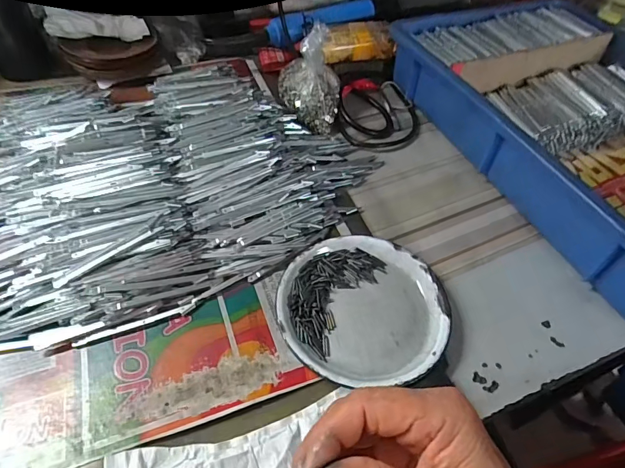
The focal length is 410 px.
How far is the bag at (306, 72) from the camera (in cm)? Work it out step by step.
Endpoints: (315, 22), (315, 133)
Physical size ≈ 13.0 cm
Size in pixels = 133 − 22 = 111 px
Depth = focal length × physical size ÷ size in pixels = 410 × 13.0 ÷ 111 = 48.0 cm
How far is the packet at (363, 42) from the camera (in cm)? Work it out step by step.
Endpoints: (323, 49), (394, 42)
Physical size ≈ 9.3 cm
Size in pixels = √((394 − 323)² + (49 − 42)²) = 71 px
Depth = focal length × physical size ÷ size in pixels = 410 × 9.3 ÷ 71 = 53.7 cm
